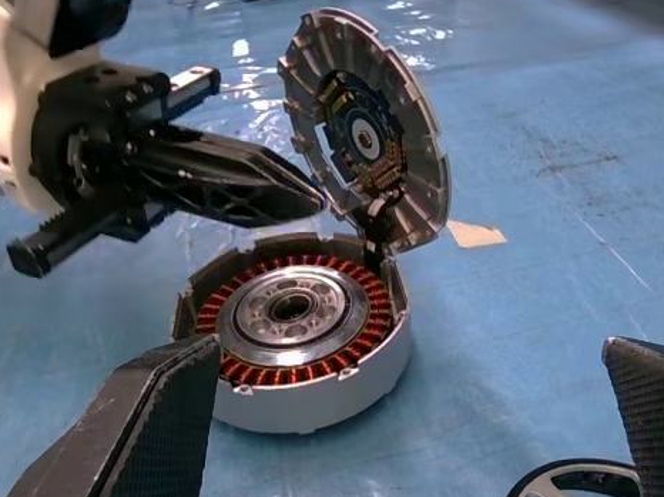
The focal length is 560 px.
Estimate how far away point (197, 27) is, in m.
0.66
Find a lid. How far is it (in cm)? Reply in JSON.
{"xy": [358, 107], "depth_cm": 20.0}
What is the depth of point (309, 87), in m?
0.21
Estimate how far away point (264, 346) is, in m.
0.21
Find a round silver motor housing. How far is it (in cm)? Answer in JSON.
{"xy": [309, 406], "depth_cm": 19.0}
